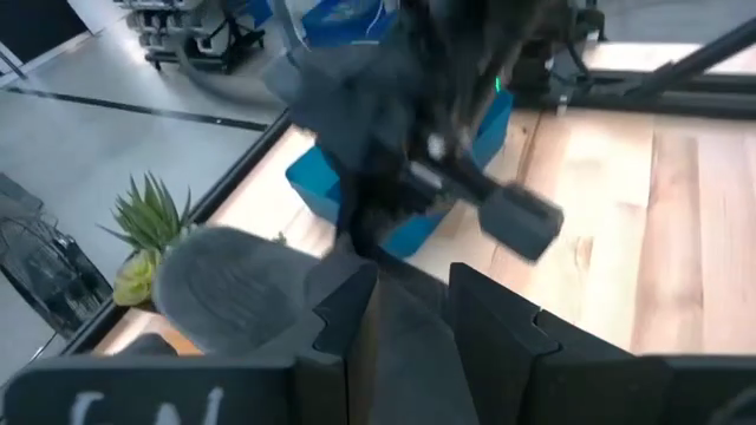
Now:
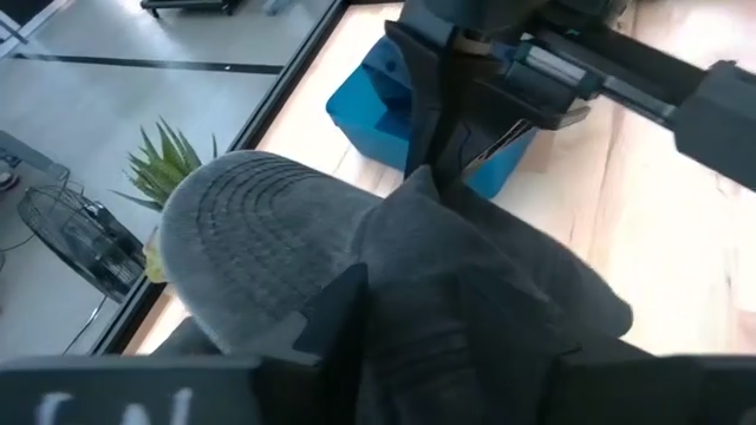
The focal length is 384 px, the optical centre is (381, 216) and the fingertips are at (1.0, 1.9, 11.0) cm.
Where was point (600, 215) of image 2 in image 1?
[489, 274]
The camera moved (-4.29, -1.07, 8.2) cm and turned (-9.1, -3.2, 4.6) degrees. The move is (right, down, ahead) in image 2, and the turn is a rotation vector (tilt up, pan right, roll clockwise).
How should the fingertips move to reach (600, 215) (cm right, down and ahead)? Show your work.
Match in image 1: (489, 274)
Lens distortion: small
Corrected for the turn = (489, 274) rotated by (9.1, 3.2, -4.6) degrees = (513, 203)
Disparity in x = 513 - 600 = -87 px
Pixels from centre = 513 - 381 = 132 px
Depth = (focal length * move right - pixels from centre * move ahead) / disparity = (384 * (-4.29) - 132 * 8.2) / (-87) = (-1647.36 - 1082.4) / (-87) = -2729.76 / (-87) = 31.4 cm
Right of the camera ~ 18.1 cm
Down from the camera ~ -0.1 cm
Offset = (right, down, depth) - fingertips = (18.1, -0.1, 31.4) - (1.0, 1.9, 11.0) = (17.1, -2.0, 20.4) cm
Between the fingers? no
